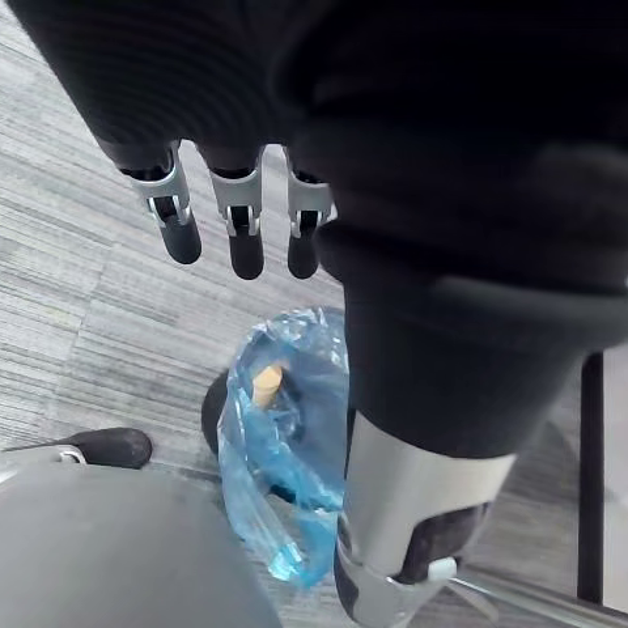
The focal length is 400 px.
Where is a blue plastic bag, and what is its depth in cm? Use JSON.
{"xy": [281, 452], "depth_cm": 37.9}
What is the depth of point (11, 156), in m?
0.541
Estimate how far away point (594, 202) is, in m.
0.047
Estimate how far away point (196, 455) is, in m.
0.572
